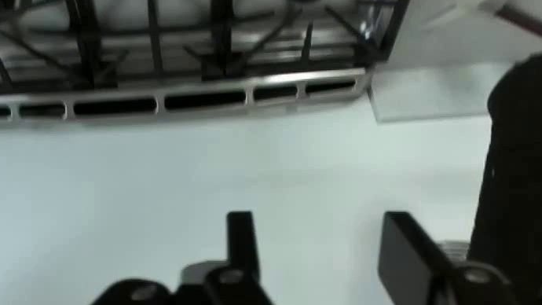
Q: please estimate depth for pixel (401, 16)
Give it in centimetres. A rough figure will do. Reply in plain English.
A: About 94 cm from the camera.
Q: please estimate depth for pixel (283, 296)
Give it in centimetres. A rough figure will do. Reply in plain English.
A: The depth is 87 cm.
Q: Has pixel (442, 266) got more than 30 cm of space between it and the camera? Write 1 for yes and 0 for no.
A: 0
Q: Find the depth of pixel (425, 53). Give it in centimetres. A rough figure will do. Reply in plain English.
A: Close to 108 cm.
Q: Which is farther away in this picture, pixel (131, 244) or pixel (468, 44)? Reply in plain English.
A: It would be pixel (468, 44).
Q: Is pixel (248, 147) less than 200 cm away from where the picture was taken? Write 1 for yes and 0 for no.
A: 1
